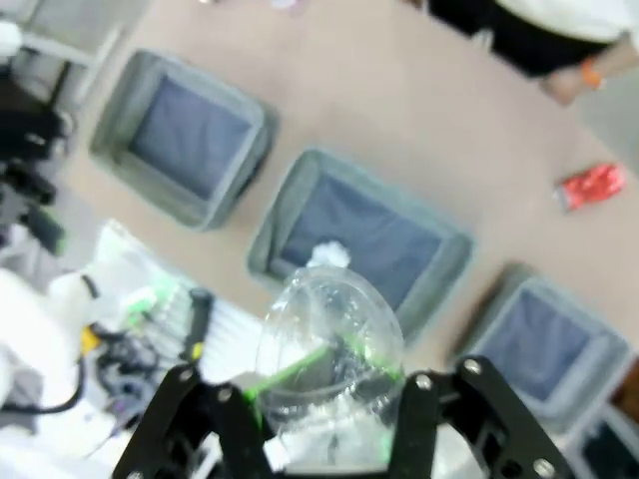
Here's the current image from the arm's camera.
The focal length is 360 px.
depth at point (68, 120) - 154 centimetres
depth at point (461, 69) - 50 centimetres
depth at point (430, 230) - 55 centimetres
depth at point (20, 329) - 43 centimetres
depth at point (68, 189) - 166 centimetres
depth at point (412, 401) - 10 centimetres
